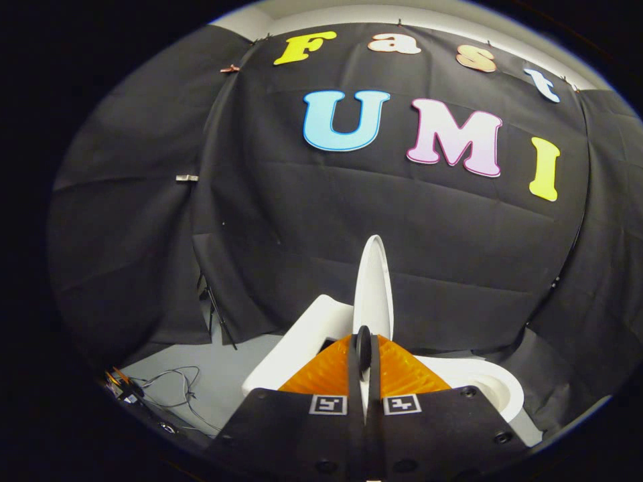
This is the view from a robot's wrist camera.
camera to the spot at pixel (541, 250) distance pls
Roughly is fine.
Answer: It's about 23 inches away.
Compute the depth of the point seen at (214, 305) in camera coordinates. Roughly is fine.
Answer: The depth is 44 inches.
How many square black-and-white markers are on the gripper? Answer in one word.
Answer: Two
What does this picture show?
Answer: A fisheye view shows a gripper with orange fingers in front of a white toilet-like object, with black cloth and colorful letters behind it.
Length of the straight line joining the spot at pixel (459, 275) and the point seen at (214, 305)? Roughly is fine.
Answer: Somewhere around 52 inches.
